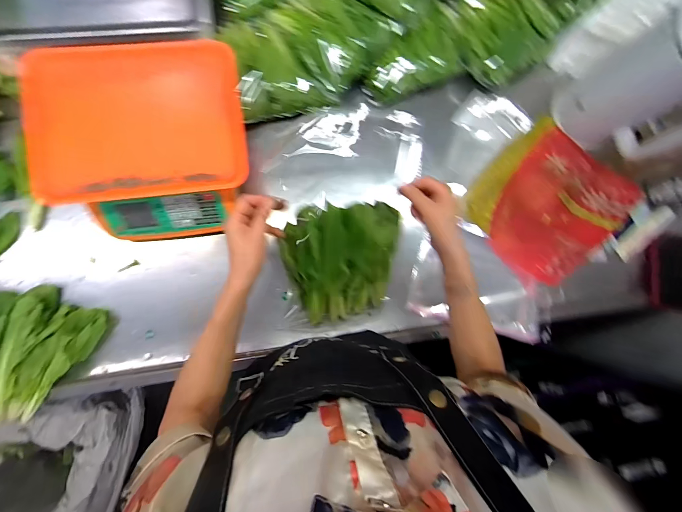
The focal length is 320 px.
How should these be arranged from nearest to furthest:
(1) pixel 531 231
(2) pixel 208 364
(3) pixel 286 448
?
(3) pixel 286 448, (2) pixel 208 364, (1) pixel 531 231

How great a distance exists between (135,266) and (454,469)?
0.600 meters

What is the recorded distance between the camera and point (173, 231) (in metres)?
0.581

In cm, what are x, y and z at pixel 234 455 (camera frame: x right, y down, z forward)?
(-8.5, 15.8, 25.4)

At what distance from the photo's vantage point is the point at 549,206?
677 mm

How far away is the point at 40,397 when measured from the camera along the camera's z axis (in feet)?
1.744

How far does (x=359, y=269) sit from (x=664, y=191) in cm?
72.4

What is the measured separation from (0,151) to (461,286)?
808 millimetres

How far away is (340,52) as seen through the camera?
1.818 feet

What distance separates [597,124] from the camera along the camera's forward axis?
0.639 meters

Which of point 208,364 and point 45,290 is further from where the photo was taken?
point 45,290

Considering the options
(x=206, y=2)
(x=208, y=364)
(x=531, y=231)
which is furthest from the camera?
(x=531, y=231)

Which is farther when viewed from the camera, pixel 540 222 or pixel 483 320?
pixel 540 222

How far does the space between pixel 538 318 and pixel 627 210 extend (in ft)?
1.013

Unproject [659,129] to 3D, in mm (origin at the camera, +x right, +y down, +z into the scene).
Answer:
(666, -263, 665)

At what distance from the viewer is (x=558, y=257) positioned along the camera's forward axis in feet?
2.119

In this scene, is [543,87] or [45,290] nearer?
[45,290]

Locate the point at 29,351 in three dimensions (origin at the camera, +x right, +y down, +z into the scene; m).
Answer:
(-0.505, 0.155, 0.517)

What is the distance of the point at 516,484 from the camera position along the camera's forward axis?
0.226 metres

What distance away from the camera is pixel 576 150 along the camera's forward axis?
0.679 metres

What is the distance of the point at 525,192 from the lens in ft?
2.211

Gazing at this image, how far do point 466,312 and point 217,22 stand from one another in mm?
669

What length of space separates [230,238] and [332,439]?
285 mm
